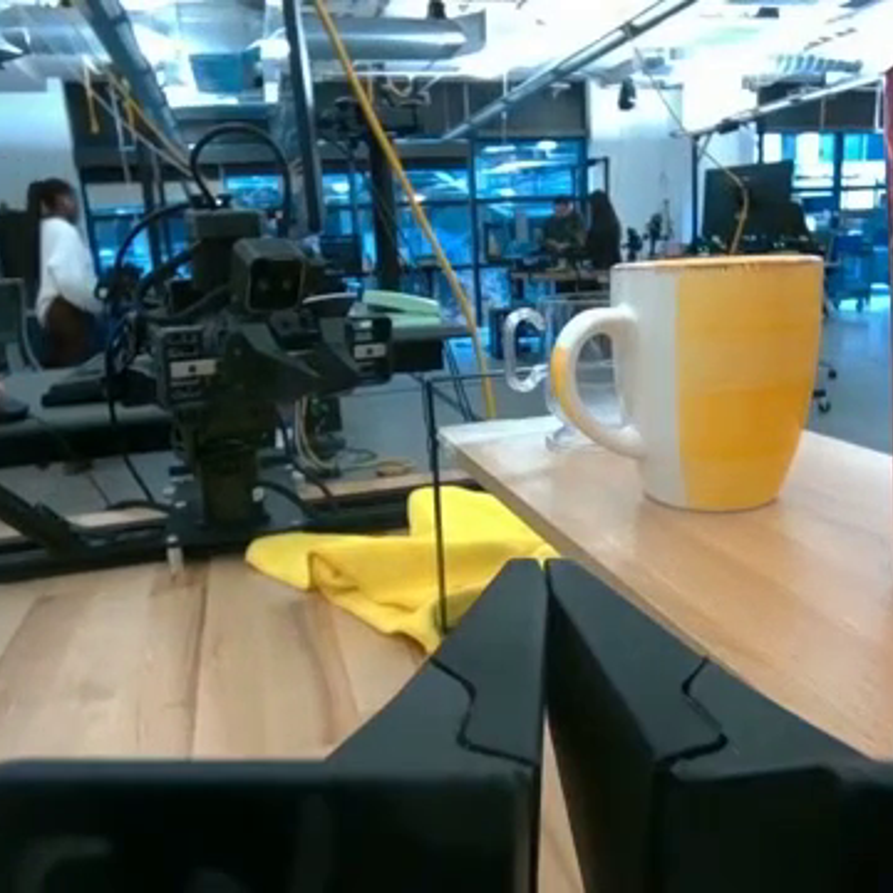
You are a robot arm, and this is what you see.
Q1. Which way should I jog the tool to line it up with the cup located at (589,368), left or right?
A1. Right

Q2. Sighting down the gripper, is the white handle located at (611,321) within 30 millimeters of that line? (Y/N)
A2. N

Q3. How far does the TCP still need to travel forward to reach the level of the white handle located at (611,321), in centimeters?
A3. 22.7 centimeters

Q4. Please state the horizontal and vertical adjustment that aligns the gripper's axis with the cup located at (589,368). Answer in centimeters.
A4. 3.9 centimeters to the right, 3.4 centimeters down

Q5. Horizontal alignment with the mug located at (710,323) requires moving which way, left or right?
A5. Right

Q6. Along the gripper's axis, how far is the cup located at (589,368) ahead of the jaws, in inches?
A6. 9.7 inches

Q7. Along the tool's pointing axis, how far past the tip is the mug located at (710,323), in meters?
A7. 0.205 meters

